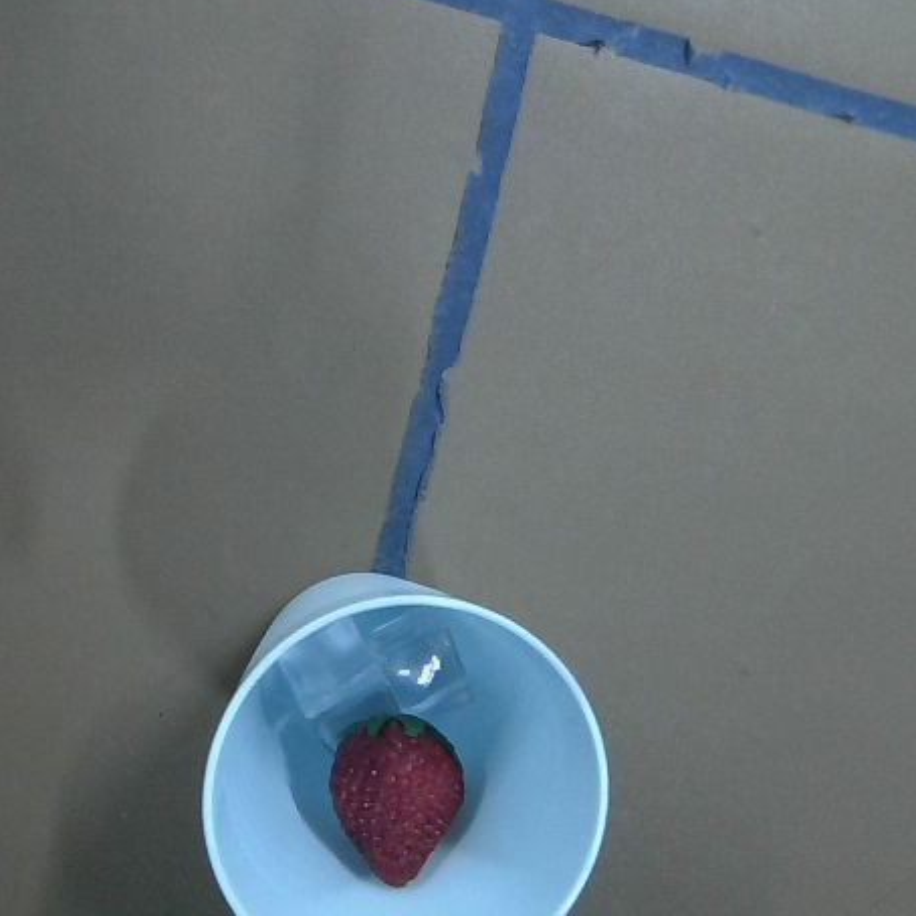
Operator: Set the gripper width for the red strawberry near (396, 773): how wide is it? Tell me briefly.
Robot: The span of the red strawberry near (396, 773) from edge to edge is 3.2 cm.
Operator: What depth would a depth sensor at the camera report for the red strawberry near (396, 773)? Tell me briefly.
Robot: The red strawberry near (396, 773) sits 23.4 cm from the camera.
